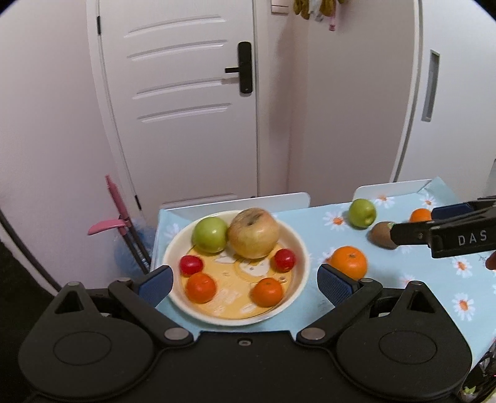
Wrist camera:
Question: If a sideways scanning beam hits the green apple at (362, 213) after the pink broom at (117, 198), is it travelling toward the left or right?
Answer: right

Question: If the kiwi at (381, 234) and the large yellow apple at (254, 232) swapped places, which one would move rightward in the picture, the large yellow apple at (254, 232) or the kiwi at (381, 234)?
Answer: the large yellow apple

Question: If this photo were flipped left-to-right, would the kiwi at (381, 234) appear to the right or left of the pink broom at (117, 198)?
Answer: left

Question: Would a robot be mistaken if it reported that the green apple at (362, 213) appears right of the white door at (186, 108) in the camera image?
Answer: no

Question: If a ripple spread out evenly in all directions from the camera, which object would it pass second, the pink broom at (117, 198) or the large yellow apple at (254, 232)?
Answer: the pink broom

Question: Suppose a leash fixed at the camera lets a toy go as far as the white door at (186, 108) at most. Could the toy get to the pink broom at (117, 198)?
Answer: yes

